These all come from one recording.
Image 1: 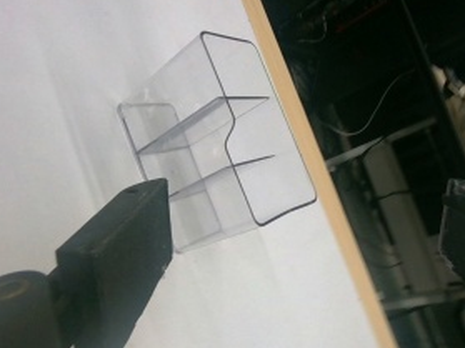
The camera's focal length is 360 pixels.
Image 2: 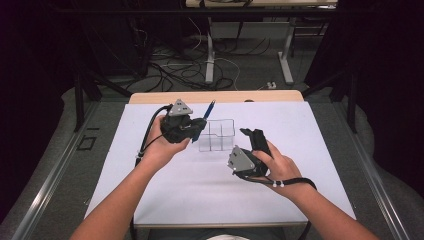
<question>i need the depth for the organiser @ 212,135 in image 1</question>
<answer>approximately 23.2 cm</answer>
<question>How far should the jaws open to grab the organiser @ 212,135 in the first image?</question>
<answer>approximately 11.7 cm</answer>
